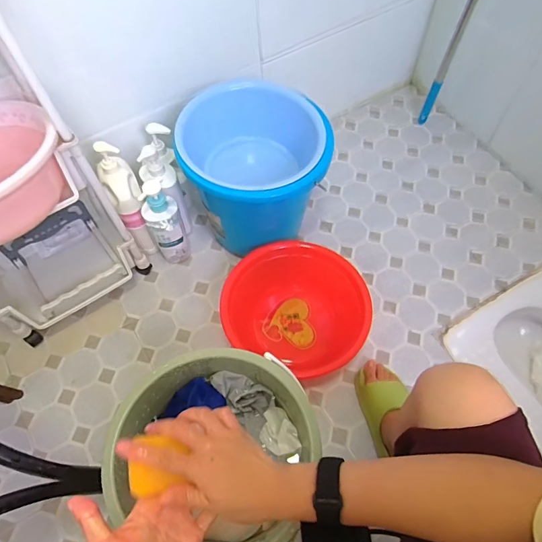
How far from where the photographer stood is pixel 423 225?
111.2 cm

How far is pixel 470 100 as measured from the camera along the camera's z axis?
1.292 meters

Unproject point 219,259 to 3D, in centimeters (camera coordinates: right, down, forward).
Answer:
(-14.0, -2.4, 105.0)

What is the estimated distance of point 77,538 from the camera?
0.717 metres

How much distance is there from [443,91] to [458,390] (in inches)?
51.24

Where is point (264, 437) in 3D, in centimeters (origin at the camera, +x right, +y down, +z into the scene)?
(-1.1, 28.8, 62.6)

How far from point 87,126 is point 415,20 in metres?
0.946

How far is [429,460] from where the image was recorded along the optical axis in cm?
33.7

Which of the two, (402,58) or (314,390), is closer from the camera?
(314,390)

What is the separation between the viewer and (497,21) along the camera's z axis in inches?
44.35

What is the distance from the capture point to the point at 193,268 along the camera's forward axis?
1.042 meters

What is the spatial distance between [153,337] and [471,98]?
120.9cm

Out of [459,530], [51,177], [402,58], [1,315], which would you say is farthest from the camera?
[402,58]

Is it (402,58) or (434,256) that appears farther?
(402,58)

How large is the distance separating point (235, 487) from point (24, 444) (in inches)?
27.85

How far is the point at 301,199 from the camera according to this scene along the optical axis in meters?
0.889

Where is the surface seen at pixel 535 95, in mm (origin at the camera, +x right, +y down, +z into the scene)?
(667, -432, 1027)

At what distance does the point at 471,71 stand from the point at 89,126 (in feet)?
3.657

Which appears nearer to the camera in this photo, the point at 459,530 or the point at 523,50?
the point at 459,530

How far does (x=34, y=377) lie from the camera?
2.917 feet

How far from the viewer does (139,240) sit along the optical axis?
102.7 centimetres

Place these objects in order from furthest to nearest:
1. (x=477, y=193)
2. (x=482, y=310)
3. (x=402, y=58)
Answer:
(x=402, y=58) > (x=477, y=193) > (x=482, y=310)

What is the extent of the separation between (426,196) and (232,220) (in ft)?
1.998
